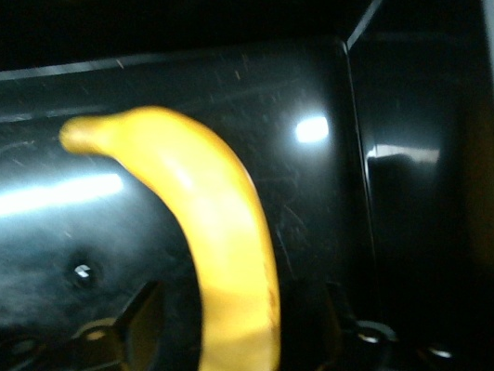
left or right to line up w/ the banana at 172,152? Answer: Left
